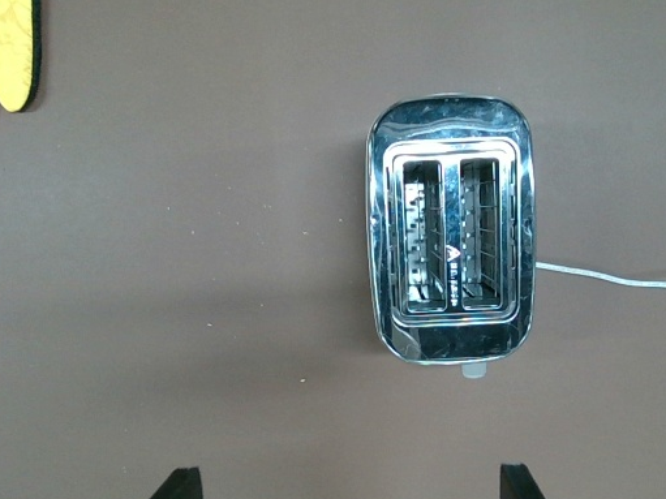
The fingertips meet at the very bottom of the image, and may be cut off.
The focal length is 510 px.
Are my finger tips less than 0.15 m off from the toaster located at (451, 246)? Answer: No.
